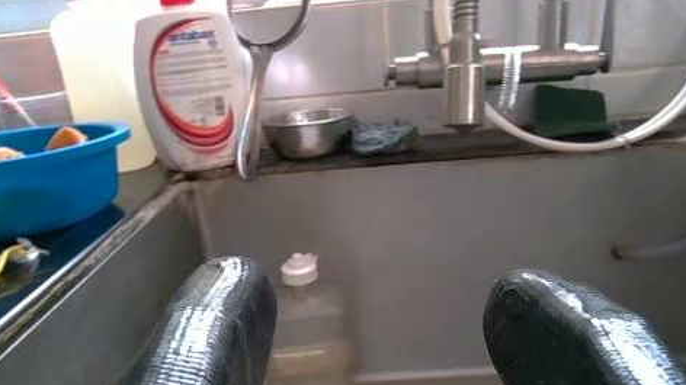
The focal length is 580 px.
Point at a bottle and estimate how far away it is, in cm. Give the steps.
Location: (192, 82)
Endpoints: (134, 55), (237, 44)
Size in the image = sqrt((237 - 134)^2 + (55 - 44)^2) = 104 px
True size: about 8.5 cm
Distance from the camera = focal length * true size / size in the image = 580 * 8.5 / 104 = 47.4 cm
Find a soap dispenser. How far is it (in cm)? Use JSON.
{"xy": [92, 34], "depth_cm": 49.3}
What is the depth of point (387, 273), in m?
0.545
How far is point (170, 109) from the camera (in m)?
0.496
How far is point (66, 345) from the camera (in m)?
0.301
